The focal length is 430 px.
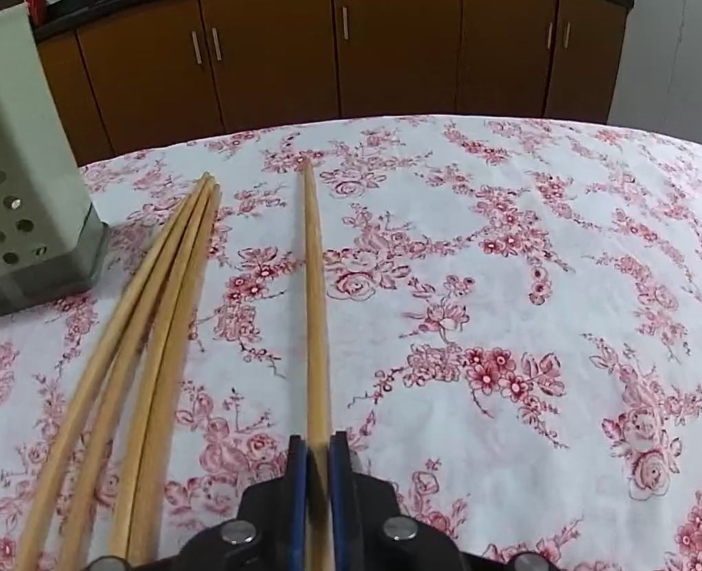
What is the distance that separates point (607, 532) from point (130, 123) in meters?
1.429

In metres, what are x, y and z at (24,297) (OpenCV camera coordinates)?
(-0.167, 0.000, 0.172)

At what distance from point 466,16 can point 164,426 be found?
1.448m

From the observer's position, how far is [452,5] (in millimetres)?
1113

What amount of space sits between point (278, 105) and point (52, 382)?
127.1 cm

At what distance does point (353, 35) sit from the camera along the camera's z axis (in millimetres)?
1140

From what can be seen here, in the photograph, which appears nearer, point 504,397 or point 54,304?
point 504,397

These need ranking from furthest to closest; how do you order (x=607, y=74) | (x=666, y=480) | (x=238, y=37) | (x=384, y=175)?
(x=607, y=74), (x=238, y=37), (x=384, y=175), (x=666, y=480)

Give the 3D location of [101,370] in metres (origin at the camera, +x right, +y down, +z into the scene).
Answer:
(-0.098, 0.031, 0.144)

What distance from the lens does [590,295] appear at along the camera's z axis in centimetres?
17.7

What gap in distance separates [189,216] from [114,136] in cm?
123.4

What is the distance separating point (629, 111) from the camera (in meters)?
1.358

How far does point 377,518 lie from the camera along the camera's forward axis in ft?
0.265

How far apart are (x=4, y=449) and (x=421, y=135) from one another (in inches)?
12.13

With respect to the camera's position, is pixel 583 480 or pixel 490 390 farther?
pixel 490 390

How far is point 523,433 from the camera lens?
0.420 ft

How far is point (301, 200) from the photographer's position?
0.750 ft

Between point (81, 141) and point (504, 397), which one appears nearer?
point (504, 397)

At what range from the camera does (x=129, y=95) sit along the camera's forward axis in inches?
42.55

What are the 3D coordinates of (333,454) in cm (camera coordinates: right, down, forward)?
(-0.4, 4.4, 10.4)

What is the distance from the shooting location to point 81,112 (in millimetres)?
1055

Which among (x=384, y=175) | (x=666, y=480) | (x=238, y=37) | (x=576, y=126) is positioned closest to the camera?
(x=666, y=480)

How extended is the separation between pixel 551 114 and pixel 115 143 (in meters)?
1.567
